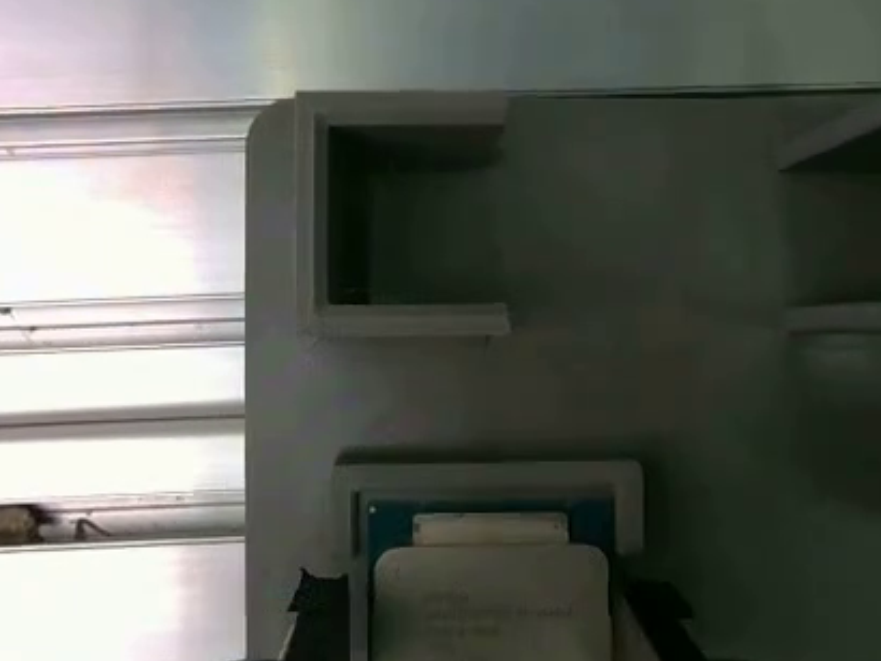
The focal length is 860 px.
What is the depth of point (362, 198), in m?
0.165
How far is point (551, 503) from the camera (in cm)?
15.7
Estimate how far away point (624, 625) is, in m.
0.142
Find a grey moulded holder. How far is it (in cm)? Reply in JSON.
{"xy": [398, 241], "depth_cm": 17.1}
